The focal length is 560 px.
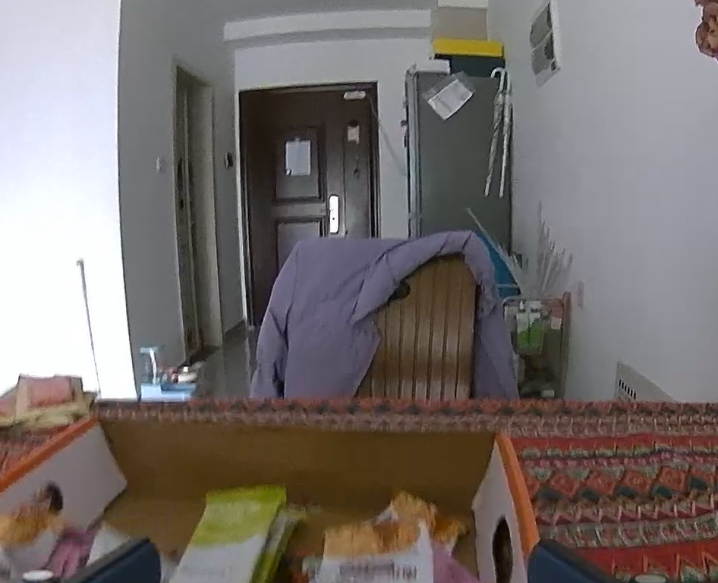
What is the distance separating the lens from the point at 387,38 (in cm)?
454.3

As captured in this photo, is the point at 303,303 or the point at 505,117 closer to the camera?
the point at 303,303

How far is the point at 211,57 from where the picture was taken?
13.481 ft

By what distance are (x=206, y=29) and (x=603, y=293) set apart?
3.613 meters

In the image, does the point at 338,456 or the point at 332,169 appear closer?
the point at 338,456

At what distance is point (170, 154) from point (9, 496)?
337.2cm

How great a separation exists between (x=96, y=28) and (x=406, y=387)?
2.570 meters

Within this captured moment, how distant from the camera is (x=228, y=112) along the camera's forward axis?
4495 mm

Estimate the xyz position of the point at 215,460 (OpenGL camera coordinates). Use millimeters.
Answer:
(-113, -129, -416)

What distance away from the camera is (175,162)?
3.505 m

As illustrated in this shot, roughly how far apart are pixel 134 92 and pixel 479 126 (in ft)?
6.113

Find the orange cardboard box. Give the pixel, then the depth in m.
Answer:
[315,462], 0.404 m

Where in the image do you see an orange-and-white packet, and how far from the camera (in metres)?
(376, 568), 0.228 metres

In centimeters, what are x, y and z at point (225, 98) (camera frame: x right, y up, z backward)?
(-107.5, 164.3, -443.9)

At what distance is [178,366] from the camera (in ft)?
10.521

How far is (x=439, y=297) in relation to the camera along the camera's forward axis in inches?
47.34

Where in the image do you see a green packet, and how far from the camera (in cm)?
[224, 561], 26.8 cm

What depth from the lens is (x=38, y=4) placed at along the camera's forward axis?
2.506m

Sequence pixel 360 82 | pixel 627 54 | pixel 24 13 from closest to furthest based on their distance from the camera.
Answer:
pixel 627 54
pixel 24 13
pixel 360 82

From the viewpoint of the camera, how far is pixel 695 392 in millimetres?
1044
